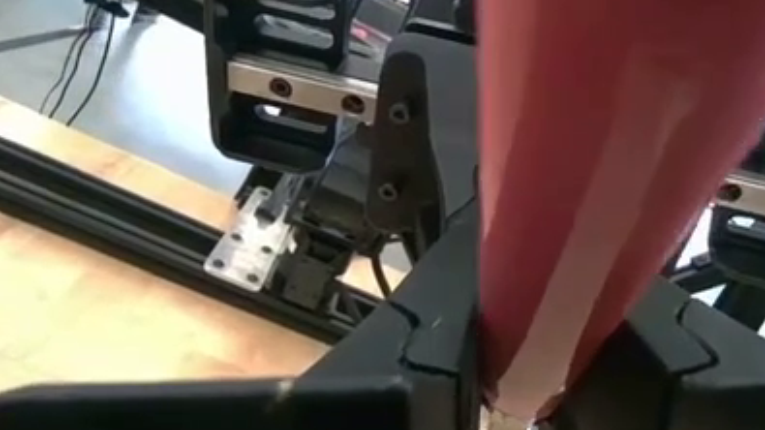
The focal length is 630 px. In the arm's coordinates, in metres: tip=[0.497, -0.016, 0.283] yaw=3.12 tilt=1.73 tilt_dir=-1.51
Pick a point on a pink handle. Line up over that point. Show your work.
Pink handle: at (680, 68)
Where the gripper would land: below the picture
Error right in the picture ~ -0.009 m
Error up in the picture ~ -0.059 m, after correcting for the viewing angle (in raw pixels, the point is above the landing spot)
Picture right, in the arm's axes = (cos(yaw), sin(yaw)) = (cos(3.12), sin(3.12)) = (-1.000, 0.022)
Picture up, in the arm's axes = (-sin(yaw), cos(yaw)) = (-0.022, -1.000)
Move = error right * picture right + error up * picture up = -0.009 * (-1.000, 0.022) + (-0.059) * (-0.022, -1.000) = (0.010, 0.059) m
Goal = tip + move = (0.497, -0.016) + (0.010, 0.059) = (0.507, 0.043) m
Distance to move = sqrt(0.010**2 + 0.059**2) = 0.060 m
Already lined up (within 0.02 m)? 0.060 >= 0.02, so no
